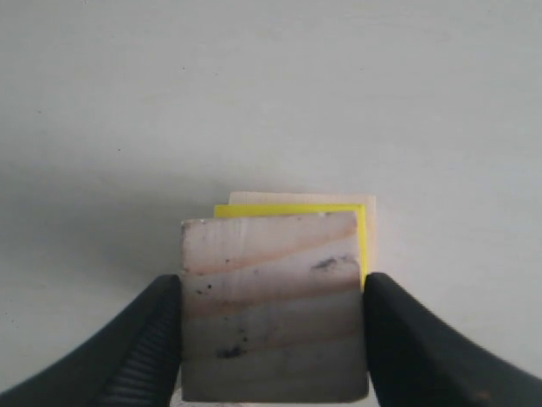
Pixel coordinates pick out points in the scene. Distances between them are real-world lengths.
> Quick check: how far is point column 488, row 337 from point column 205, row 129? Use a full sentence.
The Euclidean distance from point column 488, row 337 to point column 205, row 129 measures 23.8 cm.
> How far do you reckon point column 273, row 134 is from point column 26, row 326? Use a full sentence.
Point column 26, row 326 lies at a distance from point column 273, row 134 of about 23.3 cm.
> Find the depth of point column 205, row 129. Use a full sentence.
The camera is separated from point column 205, row 129 by 31.5 cm.
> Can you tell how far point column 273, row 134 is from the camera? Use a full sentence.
The camera's distance to point column 273, row 134 comes out to 30.9 cm.
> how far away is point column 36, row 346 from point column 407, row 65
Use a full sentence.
A string stretched from point column 407, row 65 to point column 36, row 346 would measure 33.8 cm.
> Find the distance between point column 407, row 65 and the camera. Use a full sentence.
The picture puts point column 407, row 65 at a depth of 29.9 cm.
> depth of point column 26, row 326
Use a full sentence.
Point column 26, row 326 appears at a camera distance of 32.4 cm.
